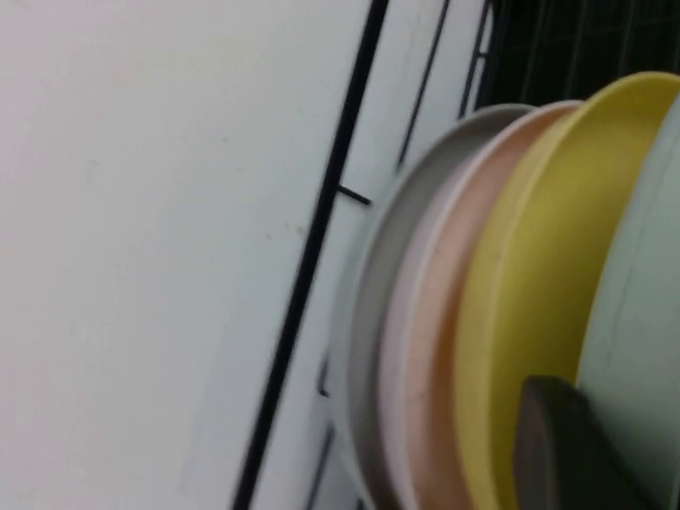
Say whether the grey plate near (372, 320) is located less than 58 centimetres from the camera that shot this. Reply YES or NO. YES
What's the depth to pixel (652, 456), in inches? 3.8 inches
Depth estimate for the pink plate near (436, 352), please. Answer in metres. 0.230 metres
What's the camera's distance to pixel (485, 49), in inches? 19.1 inches
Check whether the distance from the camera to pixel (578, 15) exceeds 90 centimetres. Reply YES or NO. NO
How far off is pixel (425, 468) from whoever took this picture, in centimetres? 23.2 centimetres
